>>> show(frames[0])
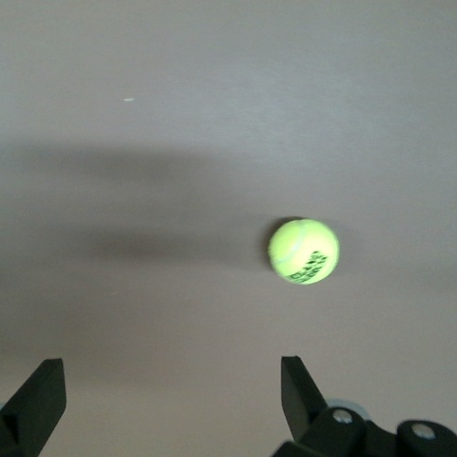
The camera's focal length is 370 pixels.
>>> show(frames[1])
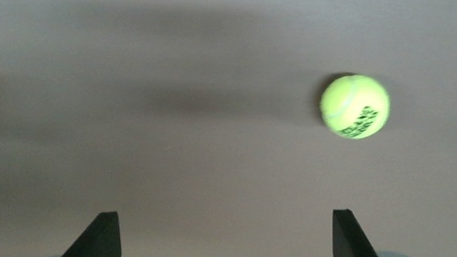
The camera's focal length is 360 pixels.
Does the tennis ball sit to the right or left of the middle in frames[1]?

Right

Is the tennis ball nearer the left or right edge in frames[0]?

Right

